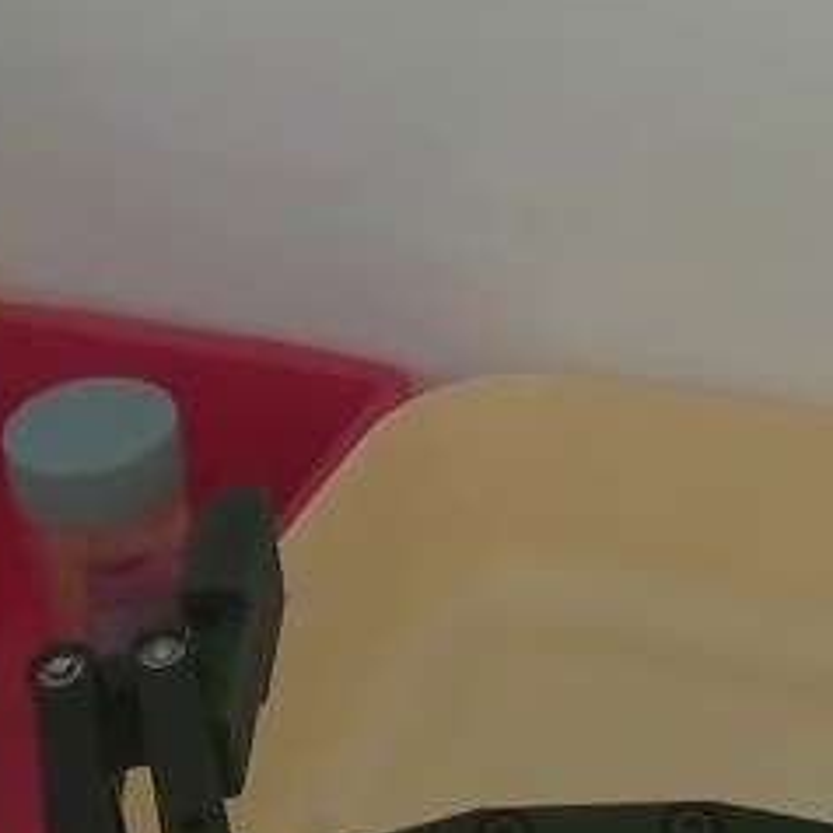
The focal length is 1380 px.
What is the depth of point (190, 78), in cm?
44.9
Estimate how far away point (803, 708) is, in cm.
40.4
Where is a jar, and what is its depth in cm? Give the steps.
Position in the image: (92, 446)
Endpoints: (29, 529), (184, 498)
Apparent size = √((184 - 29)² + (529 - 498)²) = 158 px
True size ≈ 4.3 cm
Depth = focal length · true size / apparent size = 1380 · 4.3 / 158 = 37.6 cm
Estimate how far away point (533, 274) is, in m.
0.44
